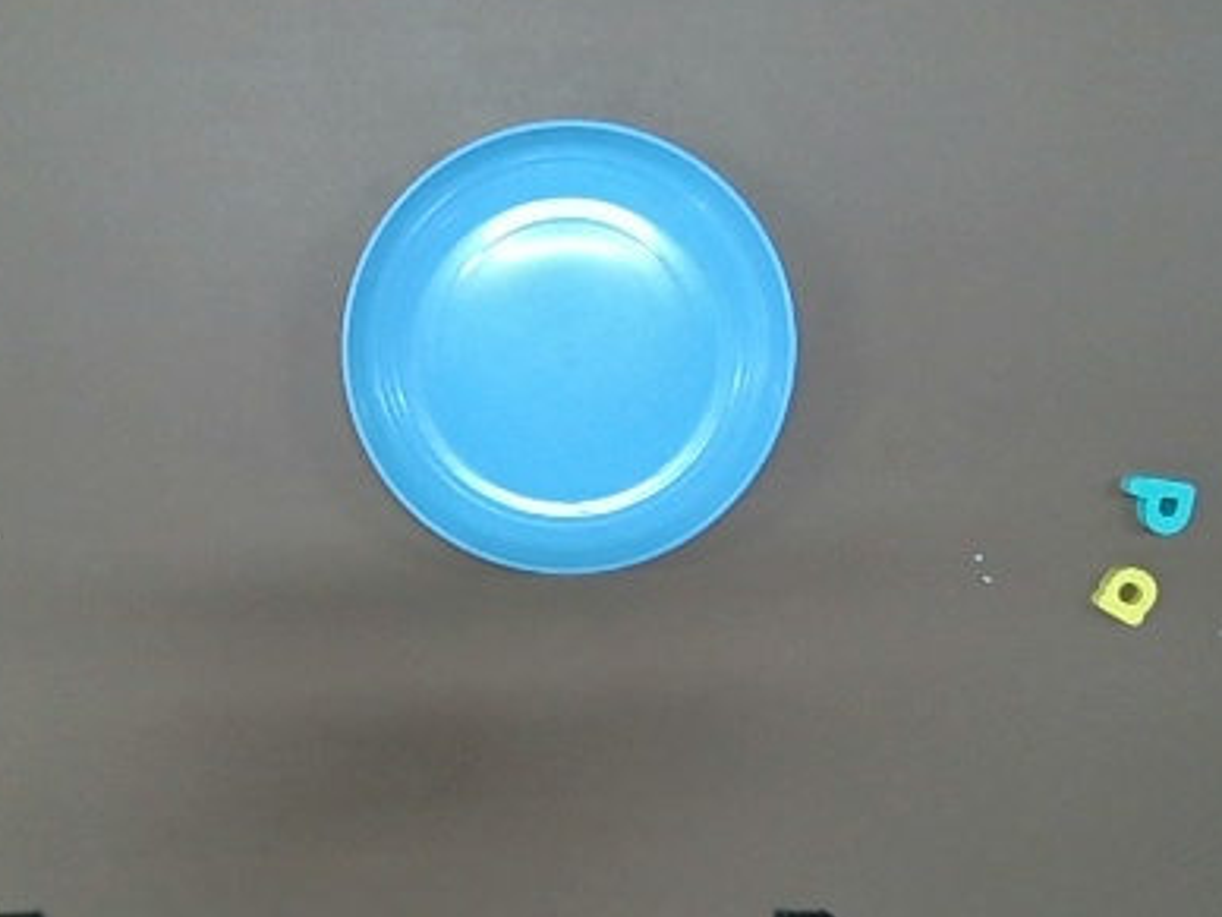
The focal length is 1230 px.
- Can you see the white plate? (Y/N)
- N
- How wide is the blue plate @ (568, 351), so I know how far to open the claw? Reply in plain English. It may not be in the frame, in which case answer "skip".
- 199 mm
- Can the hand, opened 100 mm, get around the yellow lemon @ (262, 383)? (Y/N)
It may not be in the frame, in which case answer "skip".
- skip
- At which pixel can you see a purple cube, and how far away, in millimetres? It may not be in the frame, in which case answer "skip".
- skip
